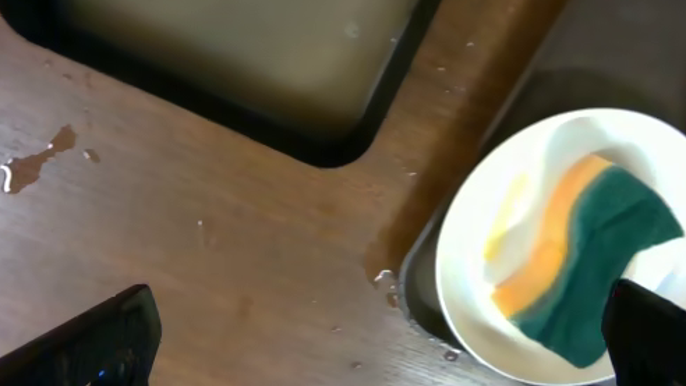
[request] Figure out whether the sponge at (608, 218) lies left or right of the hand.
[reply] It's right for the sponge at (608, 218).
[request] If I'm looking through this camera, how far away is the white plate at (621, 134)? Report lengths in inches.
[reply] The depth is 10.9 inches.
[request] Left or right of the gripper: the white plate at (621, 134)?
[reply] Right!
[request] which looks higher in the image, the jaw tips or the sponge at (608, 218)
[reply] In the image, the sponge at (608, 218) appears higher than the jaw tips.
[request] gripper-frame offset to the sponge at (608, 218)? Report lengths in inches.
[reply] The gripper should go 5.1 inches right, 3.1 inches down and 5.7 inches forward.
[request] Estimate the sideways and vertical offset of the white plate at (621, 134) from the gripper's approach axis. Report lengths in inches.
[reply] Move 5.7 inches right and 1.7 inches down.
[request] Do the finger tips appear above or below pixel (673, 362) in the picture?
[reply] The finger tips appear above pixel (673, 362) in the picture.
